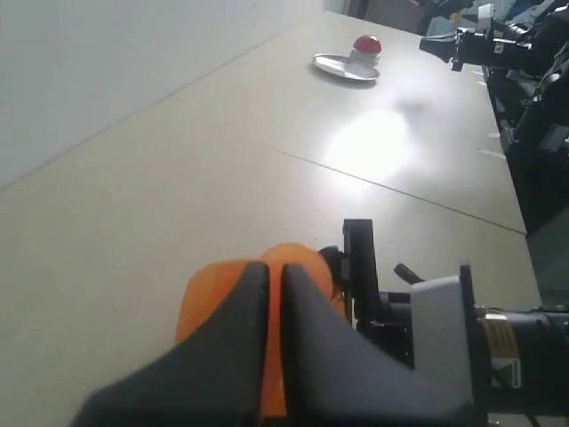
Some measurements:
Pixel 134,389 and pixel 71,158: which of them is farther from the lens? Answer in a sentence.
The more distant is pixel 71,158.

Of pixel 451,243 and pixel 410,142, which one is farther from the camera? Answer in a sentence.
Pixel 410,142 lies farther out.

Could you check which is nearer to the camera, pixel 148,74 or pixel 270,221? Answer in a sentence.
I'd say pixel 270,221.

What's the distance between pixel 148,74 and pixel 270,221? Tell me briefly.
Roughly 33.7 centimetres.

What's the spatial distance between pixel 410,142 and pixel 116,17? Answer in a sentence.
The distance is about 54.7 centimetres.

